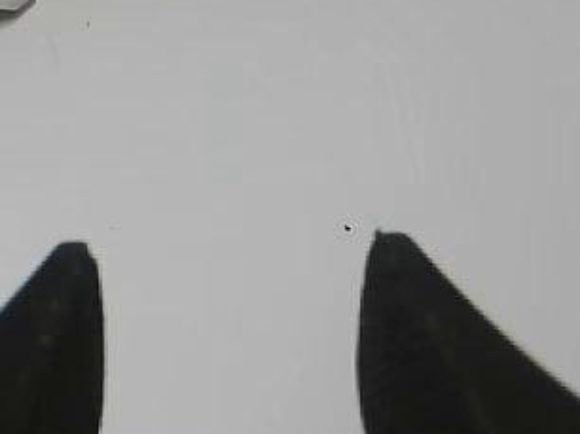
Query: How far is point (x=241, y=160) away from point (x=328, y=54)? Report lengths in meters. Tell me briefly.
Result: roughly 0.077 meters
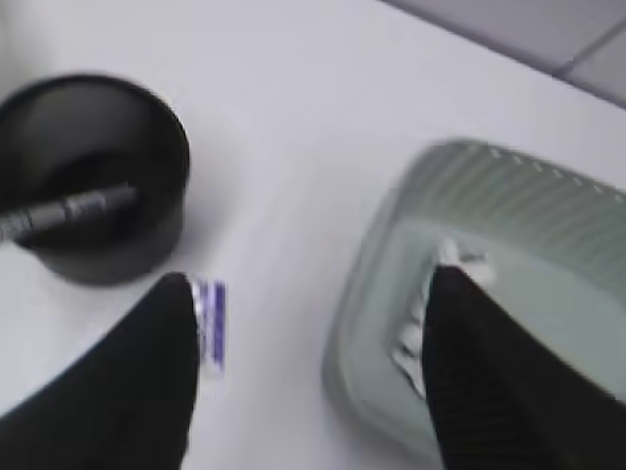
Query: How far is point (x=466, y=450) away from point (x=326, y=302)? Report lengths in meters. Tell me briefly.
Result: roughly 0.251 meters
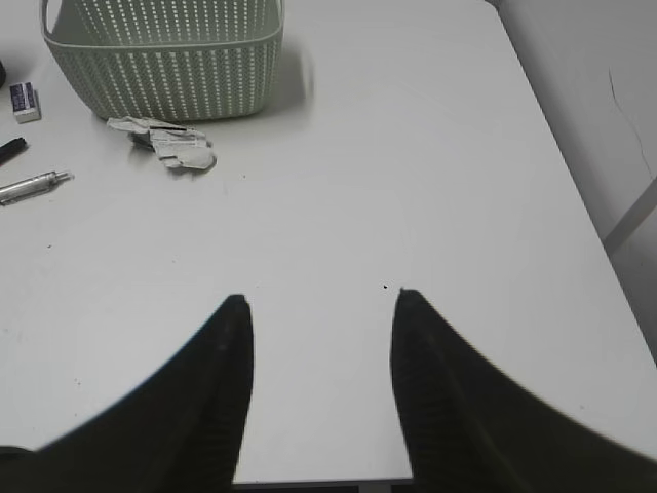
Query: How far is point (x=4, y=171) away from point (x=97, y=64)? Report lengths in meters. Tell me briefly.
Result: roughly 0.126 meters
